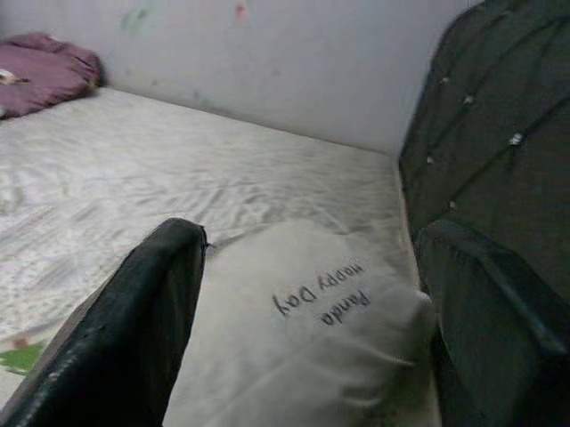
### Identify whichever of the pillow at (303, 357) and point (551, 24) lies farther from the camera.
point (551, 24)

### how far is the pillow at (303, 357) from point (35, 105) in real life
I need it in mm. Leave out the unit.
1239

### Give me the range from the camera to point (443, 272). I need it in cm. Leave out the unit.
9.0

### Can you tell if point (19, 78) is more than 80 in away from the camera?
No

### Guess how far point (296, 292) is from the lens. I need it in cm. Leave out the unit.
45.5

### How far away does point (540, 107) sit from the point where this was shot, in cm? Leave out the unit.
46.5

